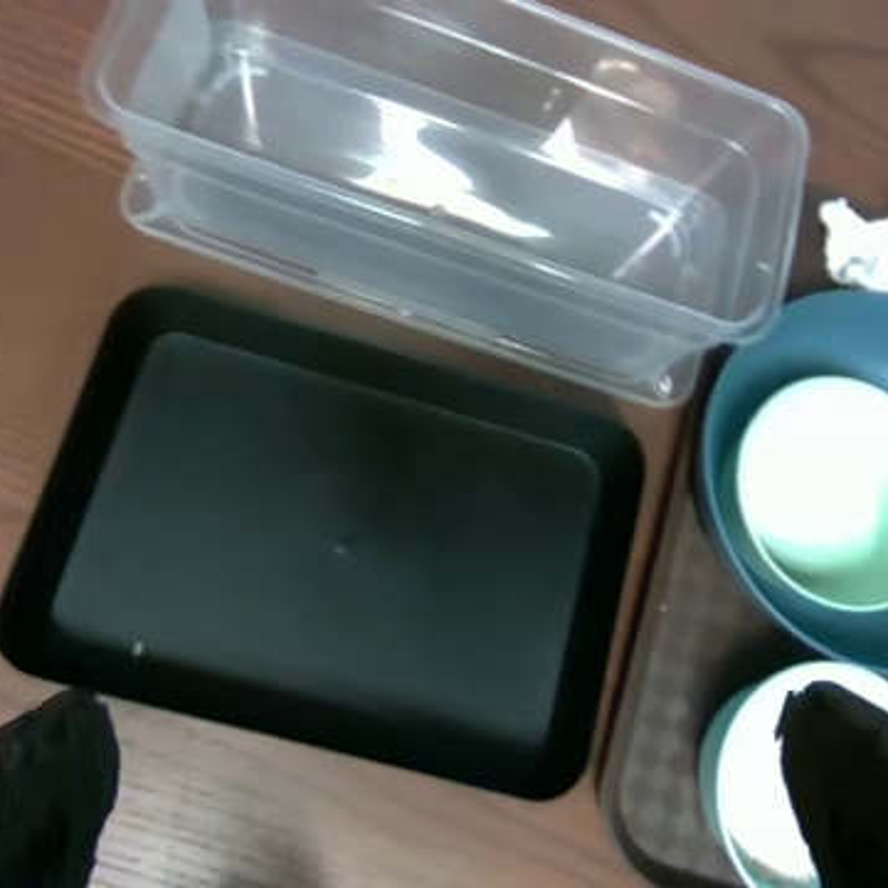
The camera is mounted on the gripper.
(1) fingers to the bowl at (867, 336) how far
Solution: About 44.2 cm.
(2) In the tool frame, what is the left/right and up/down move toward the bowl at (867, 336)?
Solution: 24.1 cm right, 7.2 cm down.
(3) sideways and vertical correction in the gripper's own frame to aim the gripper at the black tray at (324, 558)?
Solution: 5.8 cm left, 15.4 cm down.
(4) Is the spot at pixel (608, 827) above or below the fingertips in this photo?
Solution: Below.
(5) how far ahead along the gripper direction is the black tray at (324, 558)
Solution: About 26.2 cm.
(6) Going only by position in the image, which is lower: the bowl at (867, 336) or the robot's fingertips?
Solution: The robot's fingertips.
